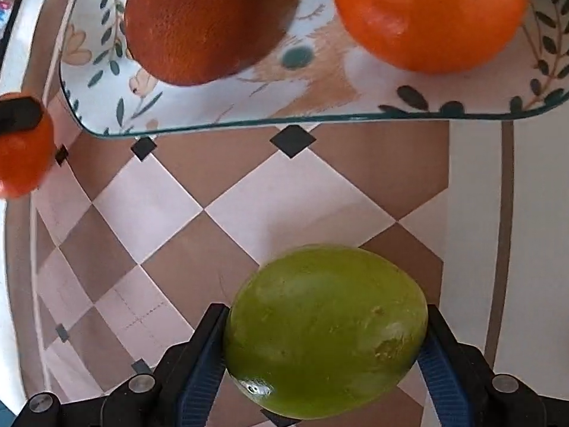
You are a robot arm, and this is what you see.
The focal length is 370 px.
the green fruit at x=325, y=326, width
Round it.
5 cm
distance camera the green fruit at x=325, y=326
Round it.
8 cm
